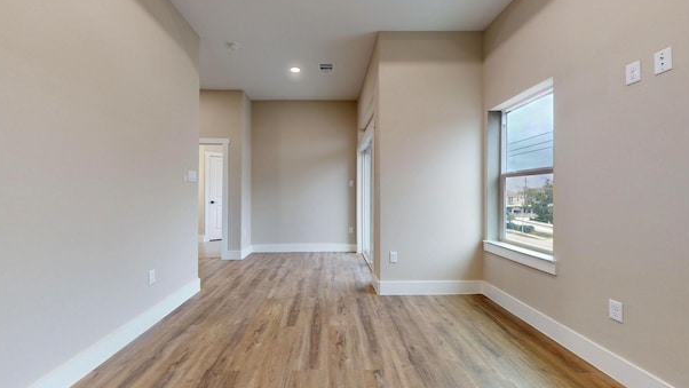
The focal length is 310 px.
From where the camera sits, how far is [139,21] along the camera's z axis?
2.24 m

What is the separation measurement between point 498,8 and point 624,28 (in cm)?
133

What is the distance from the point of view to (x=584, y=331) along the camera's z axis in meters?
1.98

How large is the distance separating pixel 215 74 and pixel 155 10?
1882 millimetres

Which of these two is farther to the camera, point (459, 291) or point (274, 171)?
point (274, 171)

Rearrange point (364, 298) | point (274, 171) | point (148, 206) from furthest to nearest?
1. point (274, 171)
2. point (364, 298)
3. point (148, 206)

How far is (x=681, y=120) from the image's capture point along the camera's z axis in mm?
1450

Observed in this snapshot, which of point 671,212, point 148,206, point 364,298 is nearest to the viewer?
point 671,212

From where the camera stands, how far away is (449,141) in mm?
3187

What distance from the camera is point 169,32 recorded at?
104 inches

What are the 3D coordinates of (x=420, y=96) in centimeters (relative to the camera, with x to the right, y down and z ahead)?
(78, -101, 318)

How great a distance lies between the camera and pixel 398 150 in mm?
3170

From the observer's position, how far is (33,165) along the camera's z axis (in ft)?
4.68

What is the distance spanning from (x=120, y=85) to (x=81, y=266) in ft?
3.95

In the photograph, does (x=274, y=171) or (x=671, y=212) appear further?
(x=274, y=171)

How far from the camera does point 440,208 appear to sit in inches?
126

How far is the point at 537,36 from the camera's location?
2393 millimetres

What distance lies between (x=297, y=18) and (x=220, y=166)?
5095 mm

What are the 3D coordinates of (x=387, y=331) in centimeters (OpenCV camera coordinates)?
(32, 104, 234)

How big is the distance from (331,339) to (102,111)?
2137 mm

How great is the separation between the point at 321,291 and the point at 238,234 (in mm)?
2245

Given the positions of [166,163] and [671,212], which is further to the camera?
[166,163]

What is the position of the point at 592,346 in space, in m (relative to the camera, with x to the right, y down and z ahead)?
(1.50, 0.92, 1.91)
